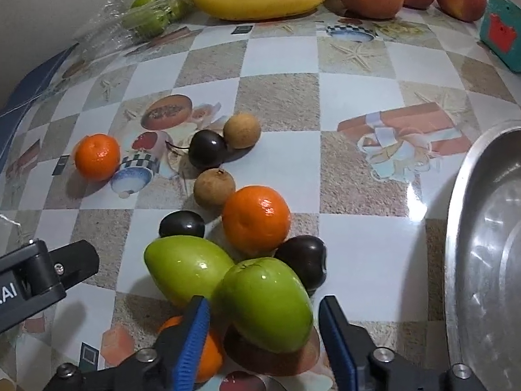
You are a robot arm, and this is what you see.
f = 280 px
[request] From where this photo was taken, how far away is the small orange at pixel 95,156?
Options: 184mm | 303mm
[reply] 184mm
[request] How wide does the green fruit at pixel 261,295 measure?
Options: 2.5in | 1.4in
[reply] 1.4in
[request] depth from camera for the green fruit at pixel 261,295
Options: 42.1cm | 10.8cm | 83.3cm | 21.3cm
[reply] 10.8cm
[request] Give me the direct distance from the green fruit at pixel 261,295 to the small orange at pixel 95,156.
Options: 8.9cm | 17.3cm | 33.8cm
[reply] 17.3cm
